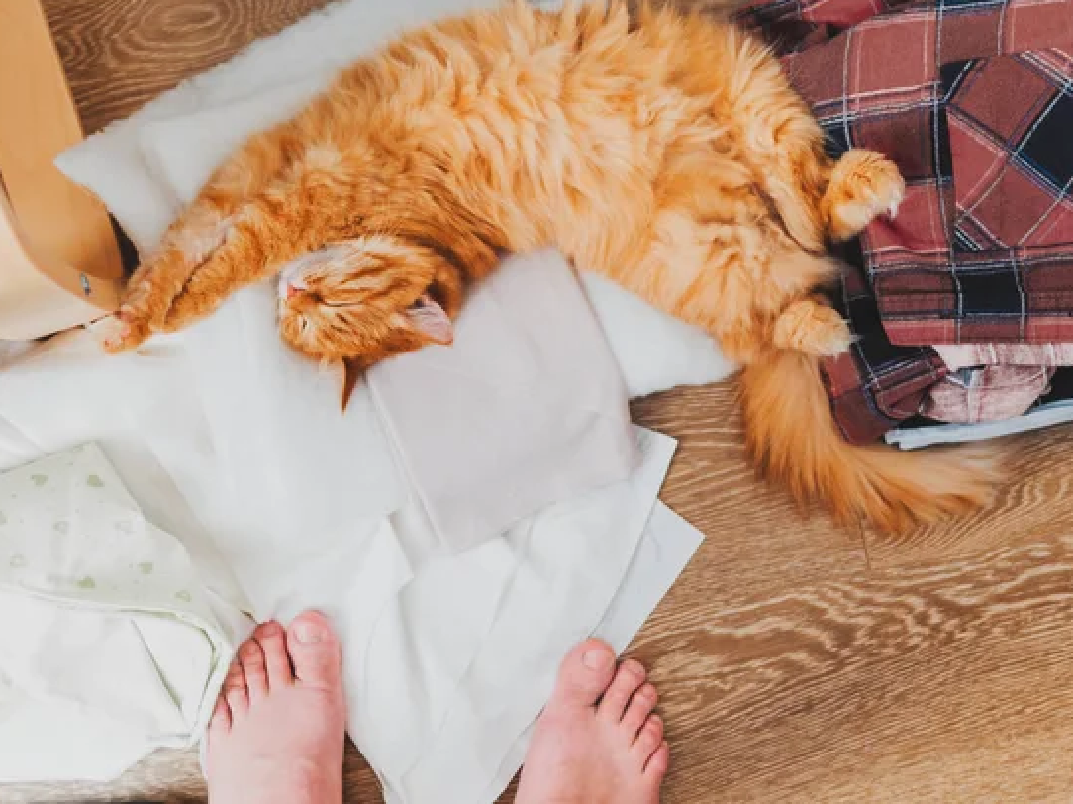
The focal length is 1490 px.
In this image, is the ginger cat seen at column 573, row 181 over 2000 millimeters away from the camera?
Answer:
No
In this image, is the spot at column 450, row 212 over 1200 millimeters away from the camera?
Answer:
No
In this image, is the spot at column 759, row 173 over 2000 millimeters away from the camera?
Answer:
No
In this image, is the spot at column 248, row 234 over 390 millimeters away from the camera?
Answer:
Yes
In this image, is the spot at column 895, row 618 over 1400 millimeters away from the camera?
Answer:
No
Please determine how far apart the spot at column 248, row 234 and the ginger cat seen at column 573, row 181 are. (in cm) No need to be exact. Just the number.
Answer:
21
